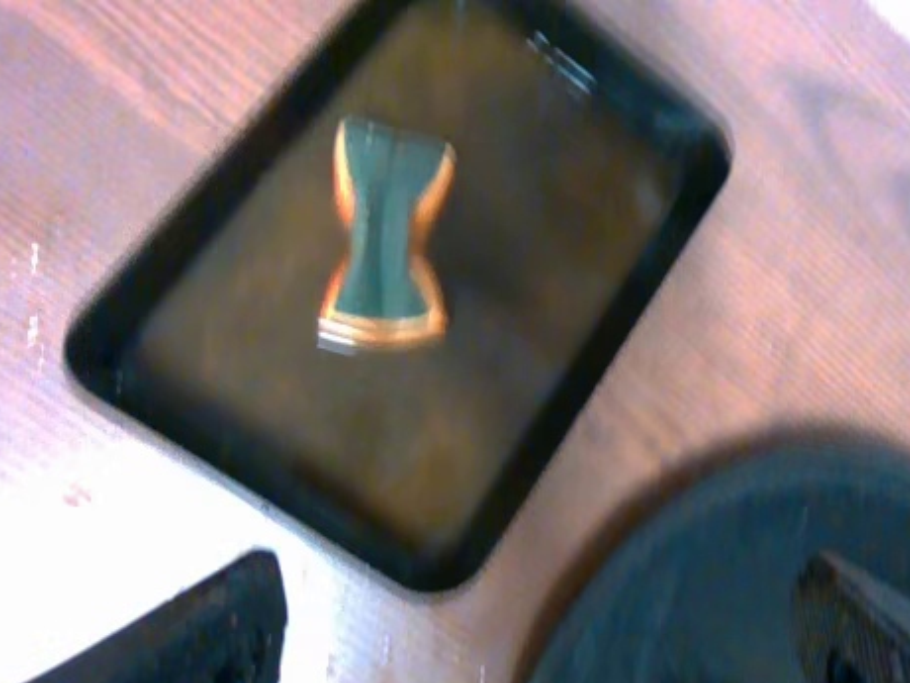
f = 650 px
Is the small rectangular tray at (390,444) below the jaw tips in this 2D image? no
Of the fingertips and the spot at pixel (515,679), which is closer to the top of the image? the fingertips
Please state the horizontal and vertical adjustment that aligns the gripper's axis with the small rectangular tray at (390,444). 70 mm left; 97 mm down
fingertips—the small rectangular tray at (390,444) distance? 217 mm
